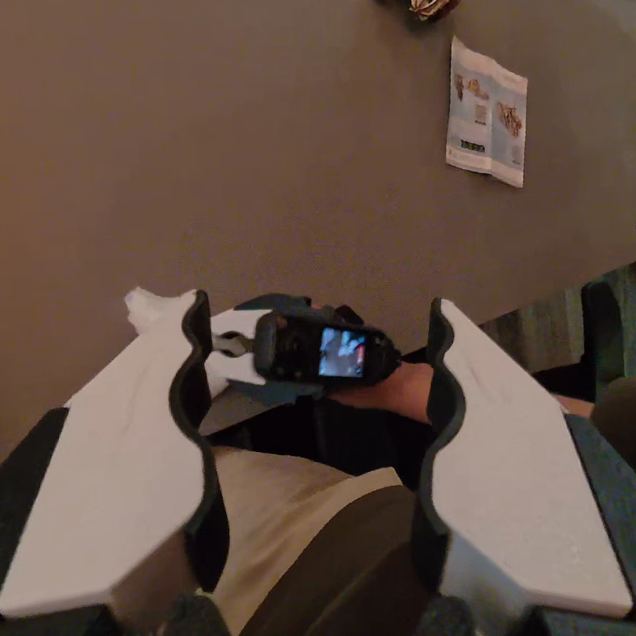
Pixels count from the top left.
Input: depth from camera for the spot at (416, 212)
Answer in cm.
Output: 64.0
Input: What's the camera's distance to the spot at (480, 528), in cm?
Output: 6.8
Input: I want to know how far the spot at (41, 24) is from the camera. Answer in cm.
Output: 40.7
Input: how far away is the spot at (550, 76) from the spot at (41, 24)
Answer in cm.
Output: 73.4
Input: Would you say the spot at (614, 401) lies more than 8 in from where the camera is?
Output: yes
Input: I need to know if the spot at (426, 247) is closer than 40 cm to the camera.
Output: no
